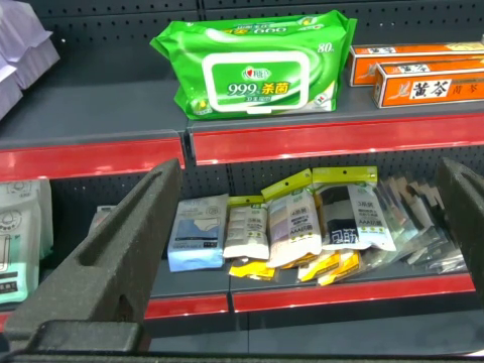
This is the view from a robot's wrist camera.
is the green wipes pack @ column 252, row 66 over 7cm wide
Yes.

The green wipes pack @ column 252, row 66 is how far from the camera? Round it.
About 35cm from the camera.

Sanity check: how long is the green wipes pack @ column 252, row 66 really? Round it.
I'd put the green wipes pack @ column 252, row 66 at 18cm.

